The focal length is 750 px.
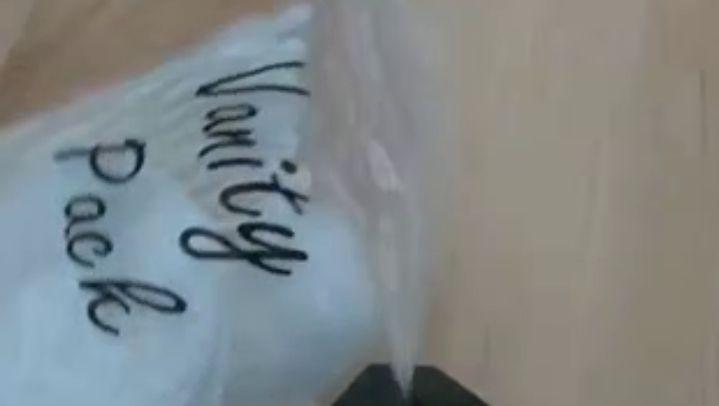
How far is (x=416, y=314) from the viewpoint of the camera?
0.432 feet

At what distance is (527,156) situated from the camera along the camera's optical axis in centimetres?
15.1

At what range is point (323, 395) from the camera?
11.7 centimetres

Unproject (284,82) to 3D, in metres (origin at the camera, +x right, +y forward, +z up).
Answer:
(-0.014, 0.138, 0.022)

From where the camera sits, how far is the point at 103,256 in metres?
0.12

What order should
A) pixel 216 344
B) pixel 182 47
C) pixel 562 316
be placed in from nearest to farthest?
pixel 216 344 < pixel 562 316 < pixel 182 47

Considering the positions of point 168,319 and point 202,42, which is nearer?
point 168,319

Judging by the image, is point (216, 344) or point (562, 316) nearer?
point (216, 344)

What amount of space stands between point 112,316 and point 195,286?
1.4cm

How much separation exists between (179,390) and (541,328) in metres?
0.07

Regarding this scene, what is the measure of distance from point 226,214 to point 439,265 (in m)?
0.04

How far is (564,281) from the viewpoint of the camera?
13.8 centimetres

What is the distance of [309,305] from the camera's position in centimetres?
11.9

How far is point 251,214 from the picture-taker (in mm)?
123

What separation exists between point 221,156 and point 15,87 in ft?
0.24

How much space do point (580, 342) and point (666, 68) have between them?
0.203 ft

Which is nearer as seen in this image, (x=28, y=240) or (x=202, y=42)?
(x=28, y=240)

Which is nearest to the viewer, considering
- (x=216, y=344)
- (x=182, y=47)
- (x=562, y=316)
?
(x=216, y=344)

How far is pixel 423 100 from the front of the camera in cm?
15.2

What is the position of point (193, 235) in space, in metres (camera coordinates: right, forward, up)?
(-0.027, 0.120, -0.005)

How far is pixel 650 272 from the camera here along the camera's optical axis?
5.42 inches

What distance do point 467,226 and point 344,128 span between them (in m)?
0.03

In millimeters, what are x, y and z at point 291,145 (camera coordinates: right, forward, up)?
(-12, 131, 10)
